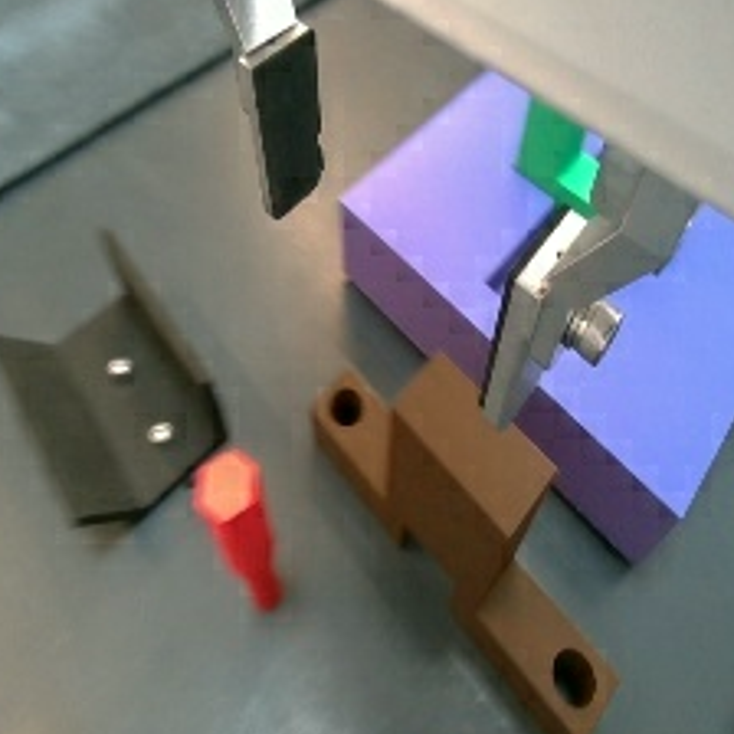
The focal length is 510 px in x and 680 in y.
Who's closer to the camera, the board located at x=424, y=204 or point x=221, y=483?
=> Going with point x=221, y=483.
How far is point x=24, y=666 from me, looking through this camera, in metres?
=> Approximately 0.252 m.
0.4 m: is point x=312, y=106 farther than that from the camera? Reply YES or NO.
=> NO
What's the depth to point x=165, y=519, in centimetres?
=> Roughly 28.7 cm from the viewpoint.
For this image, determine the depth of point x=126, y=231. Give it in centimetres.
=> Approximately 39.0 cm.
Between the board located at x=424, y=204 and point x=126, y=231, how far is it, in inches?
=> The distance is about 9.1 in.
